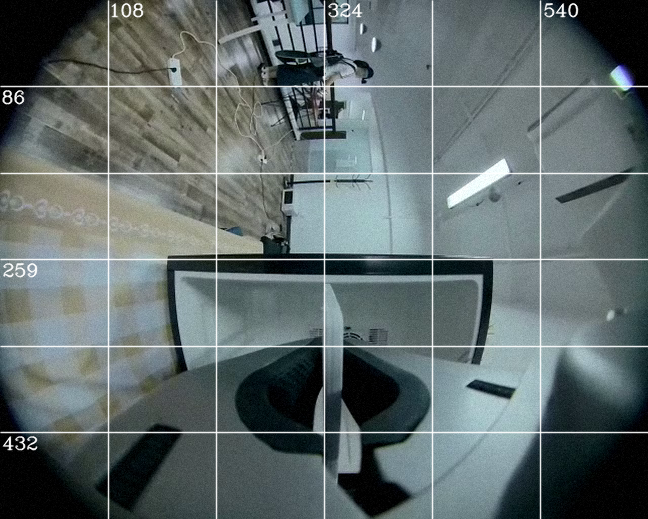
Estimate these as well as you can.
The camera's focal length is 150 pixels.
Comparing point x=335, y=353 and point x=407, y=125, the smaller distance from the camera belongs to point x=335, y=353.
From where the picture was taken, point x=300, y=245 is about 2.9 m away.
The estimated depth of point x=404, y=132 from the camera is 2.7 m.
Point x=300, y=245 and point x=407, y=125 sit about 3.7 m from each other.
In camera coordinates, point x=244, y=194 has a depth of 1.6 m.
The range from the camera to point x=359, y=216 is 2.8 m.
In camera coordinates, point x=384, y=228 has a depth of 2.7 m.
